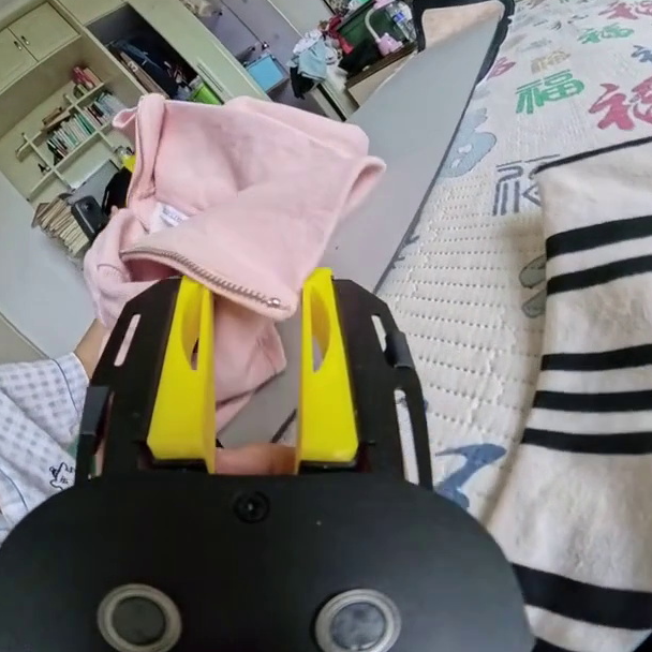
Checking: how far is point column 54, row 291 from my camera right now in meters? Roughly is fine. 1.9 m
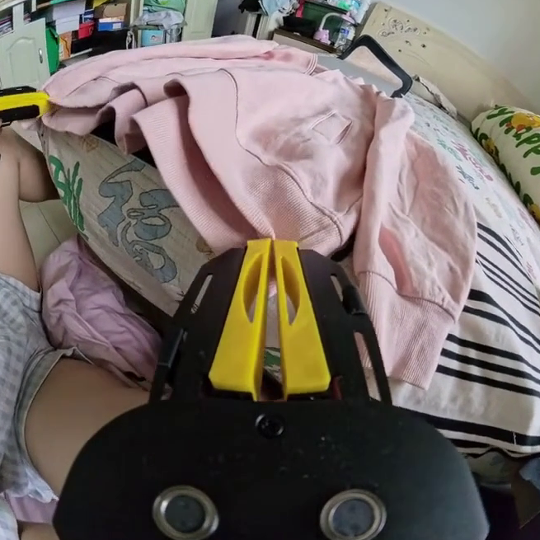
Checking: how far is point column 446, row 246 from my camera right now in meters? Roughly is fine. 0.2 m
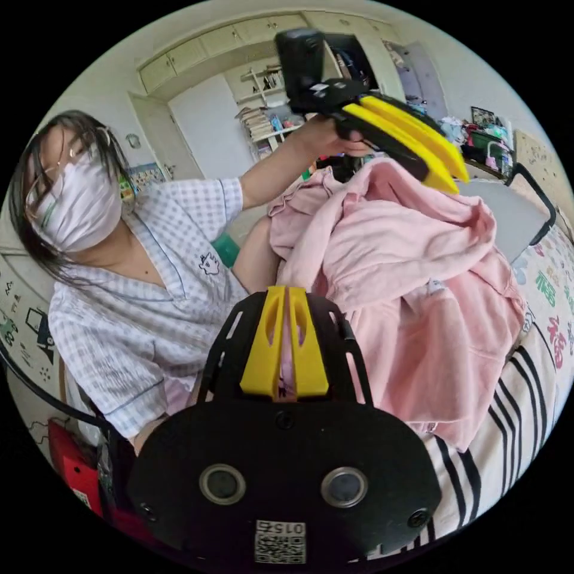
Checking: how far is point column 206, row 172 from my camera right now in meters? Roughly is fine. 2.1 m
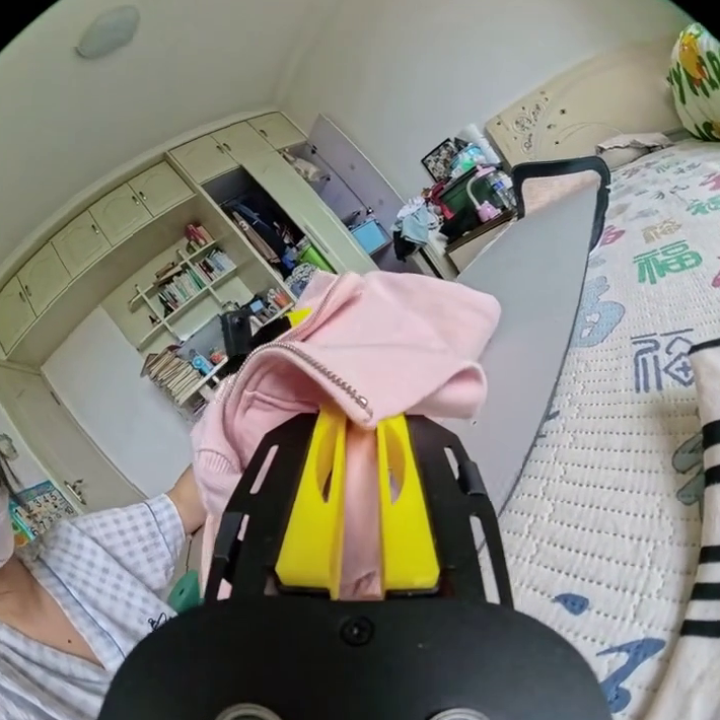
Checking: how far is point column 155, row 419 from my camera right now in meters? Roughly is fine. 2.2 m
